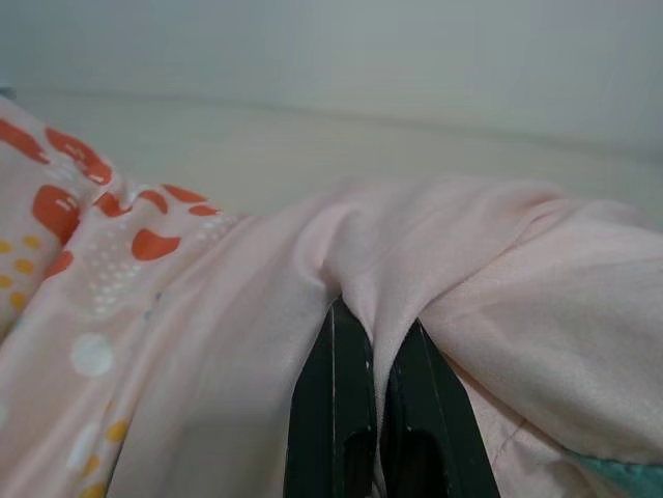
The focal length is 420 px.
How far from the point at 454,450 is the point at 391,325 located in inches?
0.98

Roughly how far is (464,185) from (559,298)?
0.048 m

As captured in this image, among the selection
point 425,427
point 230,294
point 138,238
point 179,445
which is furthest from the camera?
point 138,238

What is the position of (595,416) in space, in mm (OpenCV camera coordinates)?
(51, 33, 81)

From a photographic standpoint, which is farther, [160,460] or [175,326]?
[175,326]

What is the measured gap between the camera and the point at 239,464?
0.323 ft

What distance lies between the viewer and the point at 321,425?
68 millimetres

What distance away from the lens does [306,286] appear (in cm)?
11.3

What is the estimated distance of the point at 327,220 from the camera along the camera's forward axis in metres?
0.126

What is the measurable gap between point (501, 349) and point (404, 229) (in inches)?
1.49

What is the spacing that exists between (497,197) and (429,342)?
6.2 cm

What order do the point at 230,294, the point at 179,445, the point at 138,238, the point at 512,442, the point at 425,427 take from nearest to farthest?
the point at 425,427, the point at 512,442, the point at 179,445, the point at 230,294, the point at 138,238

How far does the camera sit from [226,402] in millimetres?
113

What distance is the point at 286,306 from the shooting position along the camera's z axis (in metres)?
0.114

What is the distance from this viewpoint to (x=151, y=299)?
17.7 centimetres

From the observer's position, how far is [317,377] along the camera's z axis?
0.248 feet

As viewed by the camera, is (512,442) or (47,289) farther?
(47,289)

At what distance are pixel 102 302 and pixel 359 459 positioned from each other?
139mm

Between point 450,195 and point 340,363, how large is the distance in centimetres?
6.9

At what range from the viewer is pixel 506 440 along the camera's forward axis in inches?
3.46

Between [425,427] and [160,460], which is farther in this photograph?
[160,460]

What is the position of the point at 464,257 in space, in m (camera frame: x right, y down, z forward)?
(0.032, 0.003, 0.100)

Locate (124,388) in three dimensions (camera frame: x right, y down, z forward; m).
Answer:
(-0.070, 0.049, 0.144)
